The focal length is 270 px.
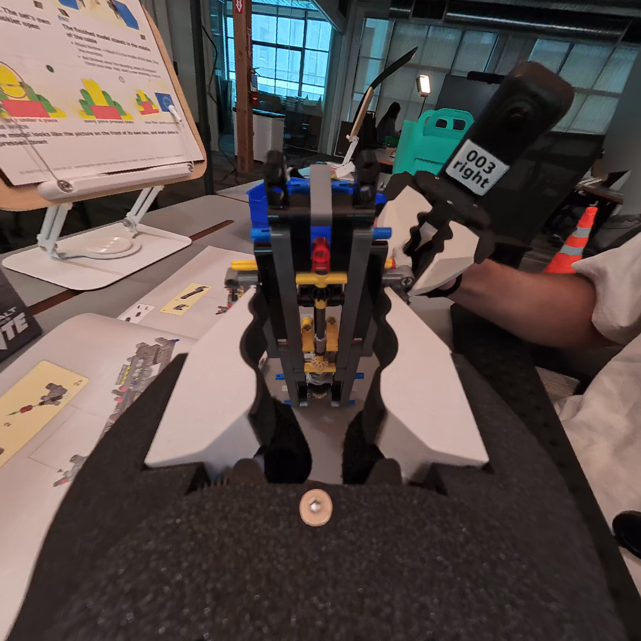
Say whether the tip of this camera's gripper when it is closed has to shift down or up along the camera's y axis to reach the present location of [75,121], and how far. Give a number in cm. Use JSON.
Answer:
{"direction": "up", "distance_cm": 21.4}

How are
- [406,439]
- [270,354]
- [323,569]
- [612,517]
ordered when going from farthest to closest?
[612,517]
[270,354]
[406,439]
[323,569]

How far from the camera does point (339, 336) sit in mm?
151

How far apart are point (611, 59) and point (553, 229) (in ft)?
12.647

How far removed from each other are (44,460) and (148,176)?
0.346 meters

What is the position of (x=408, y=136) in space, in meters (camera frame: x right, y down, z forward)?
(0.392, -0.825, 1.204)

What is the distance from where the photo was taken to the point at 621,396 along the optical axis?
0.897 feet

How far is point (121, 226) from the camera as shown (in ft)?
1.715

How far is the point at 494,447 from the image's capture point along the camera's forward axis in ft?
0.209

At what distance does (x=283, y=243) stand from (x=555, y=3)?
689.8 cm

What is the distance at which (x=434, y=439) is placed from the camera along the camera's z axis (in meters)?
0.066

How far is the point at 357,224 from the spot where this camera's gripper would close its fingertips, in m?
0.058

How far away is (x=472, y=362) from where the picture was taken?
33.4cm

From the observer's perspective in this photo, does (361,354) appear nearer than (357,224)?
No

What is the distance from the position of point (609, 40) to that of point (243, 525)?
7909 millimetres

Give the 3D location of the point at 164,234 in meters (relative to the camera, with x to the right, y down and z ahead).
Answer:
(-0.309, -0.170, 0.532)

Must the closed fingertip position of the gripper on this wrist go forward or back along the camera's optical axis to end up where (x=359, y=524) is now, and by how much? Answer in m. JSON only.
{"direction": "back", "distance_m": 0.105}

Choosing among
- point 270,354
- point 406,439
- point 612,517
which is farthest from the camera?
point 612,517

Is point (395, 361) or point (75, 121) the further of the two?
point (75, 121)

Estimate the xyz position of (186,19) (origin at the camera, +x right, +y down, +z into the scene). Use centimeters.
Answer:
(-195.6, -438.7, 391.5)

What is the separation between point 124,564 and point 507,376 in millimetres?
378

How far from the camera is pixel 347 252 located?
0.365 feet

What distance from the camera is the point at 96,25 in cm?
33.2

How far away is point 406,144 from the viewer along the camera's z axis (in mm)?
1199

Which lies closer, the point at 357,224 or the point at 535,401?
the point at 357,224

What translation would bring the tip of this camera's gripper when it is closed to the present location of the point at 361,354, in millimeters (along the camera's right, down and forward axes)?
(25, 35, 9)

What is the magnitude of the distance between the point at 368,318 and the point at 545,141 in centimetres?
142.8
